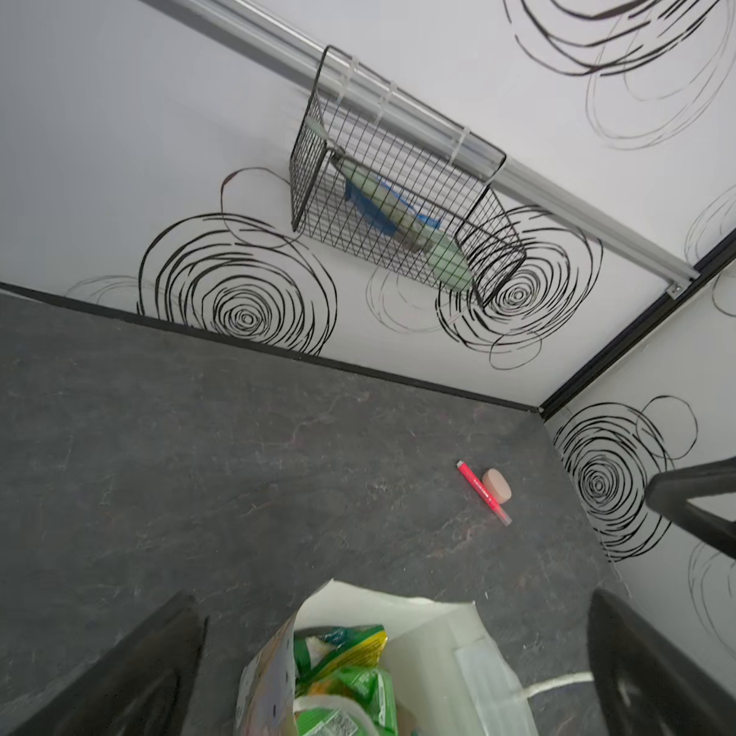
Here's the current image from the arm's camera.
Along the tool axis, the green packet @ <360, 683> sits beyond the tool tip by 4.4 inches.
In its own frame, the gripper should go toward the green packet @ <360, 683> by 1.0 inches to the left and 9.4 inches down.
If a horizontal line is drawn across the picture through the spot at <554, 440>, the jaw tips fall below it.
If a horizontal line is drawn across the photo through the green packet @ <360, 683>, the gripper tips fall above it.
